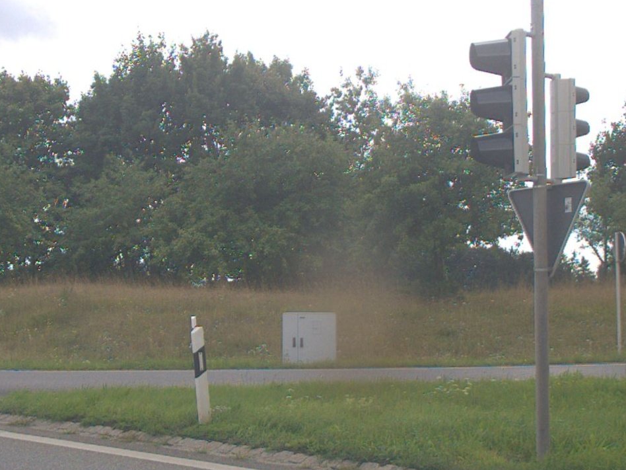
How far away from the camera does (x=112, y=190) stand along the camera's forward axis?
4407 cm

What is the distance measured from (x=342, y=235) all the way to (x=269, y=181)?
3395 mm

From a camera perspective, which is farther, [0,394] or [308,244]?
[308,244]

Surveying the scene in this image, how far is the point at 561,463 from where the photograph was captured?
8.26 metres

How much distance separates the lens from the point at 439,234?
102ft

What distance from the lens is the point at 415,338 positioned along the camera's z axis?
89.1 feet

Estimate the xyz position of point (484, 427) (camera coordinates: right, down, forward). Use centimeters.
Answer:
(157, 168, 987)

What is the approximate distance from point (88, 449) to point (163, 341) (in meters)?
17.8

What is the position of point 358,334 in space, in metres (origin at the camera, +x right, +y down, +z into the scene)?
(1.16, 2.42, 27.39)

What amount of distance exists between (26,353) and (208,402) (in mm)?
18093

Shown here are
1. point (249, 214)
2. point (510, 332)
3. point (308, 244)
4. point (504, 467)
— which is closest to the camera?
point (504, 467)

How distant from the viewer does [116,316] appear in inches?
1201

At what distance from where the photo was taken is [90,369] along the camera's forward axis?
72.8 feet

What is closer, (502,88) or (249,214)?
(502,88)

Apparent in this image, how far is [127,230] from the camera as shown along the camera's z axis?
43.0m

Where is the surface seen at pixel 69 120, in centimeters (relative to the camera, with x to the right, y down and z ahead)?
(-1231, -553, 5349)

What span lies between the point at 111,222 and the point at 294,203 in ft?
31.0

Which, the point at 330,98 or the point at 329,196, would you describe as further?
the point at 330,98

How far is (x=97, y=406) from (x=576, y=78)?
6.33 meters

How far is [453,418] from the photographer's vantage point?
10.3 meters

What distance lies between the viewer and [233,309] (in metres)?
29.8

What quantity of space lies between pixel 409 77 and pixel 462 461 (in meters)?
24.9

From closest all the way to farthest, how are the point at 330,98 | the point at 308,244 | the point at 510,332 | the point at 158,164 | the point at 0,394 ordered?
the point at 0,394, the point at 510,332, the point at 308,244, the point at 158,164, the point at 330,98
